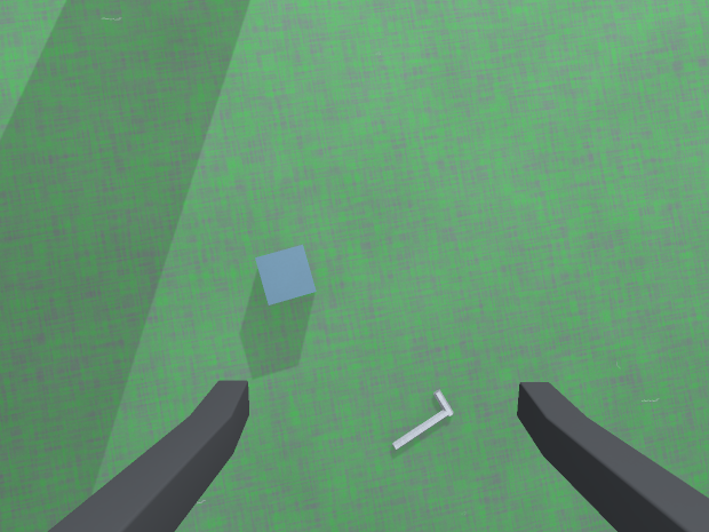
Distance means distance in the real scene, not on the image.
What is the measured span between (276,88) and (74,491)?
0.202 meters

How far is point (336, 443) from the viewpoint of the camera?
22.7 centimetres

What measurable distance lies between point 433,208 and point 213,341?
0.395ft

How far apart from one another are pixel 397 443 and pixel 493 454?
48 mm

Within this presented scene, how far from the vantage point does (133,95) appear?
0.738 feet

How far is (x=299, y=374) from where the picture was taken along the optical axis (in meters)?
0.226

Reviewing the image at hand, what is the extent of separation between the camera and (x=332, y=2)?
9.31 inches

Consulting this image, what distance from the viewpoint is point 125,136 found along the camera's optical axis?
0.224 meters

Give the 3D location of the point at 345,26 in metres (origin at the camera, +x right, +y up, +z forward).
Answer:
(-0.004, 0.115, 0.236)

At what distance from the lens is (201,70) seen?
0.750 feet

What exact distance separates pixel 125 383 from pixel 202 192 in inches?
3.64

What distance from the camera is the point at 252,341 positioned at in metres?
0.225

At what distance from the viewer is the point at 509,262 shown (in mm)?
239

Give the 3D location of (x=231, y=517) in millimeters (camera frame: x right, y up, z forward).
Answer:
(-55, -113, 220)

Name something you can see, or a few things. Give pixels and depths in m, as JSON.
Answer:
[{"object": "block", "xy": [285, 275], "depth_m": 0.207}, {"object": "hex key", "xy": [428, 422], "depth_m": 0.228}]
